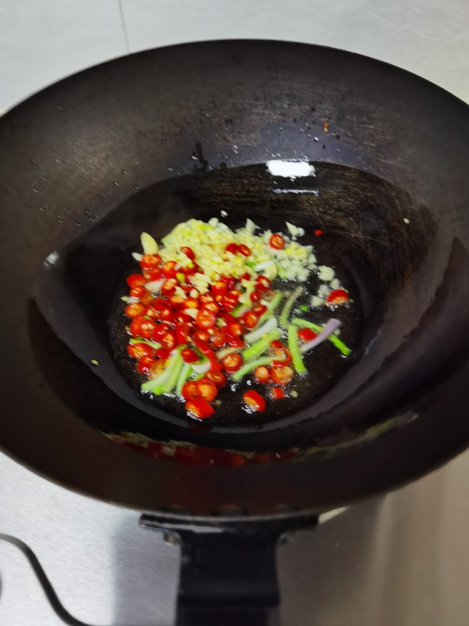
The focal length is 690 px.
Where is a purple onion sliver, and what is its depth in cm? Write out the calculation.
Position in the image: (321, 335)
Edges: (301, 352), (339, 321)
Span in pixels = sqrt((339 - 301)**2 + (352 - 321)**2) = 49 px
Real span ~ 3.2 cm
Distance = focal length * real span / span in pixels = 690 * 3.2 / 49 = 45.1 cm
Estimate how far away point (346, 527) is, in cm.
40.1
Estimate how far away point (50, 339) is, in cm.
40.4
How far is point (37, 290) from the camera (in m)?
0.417
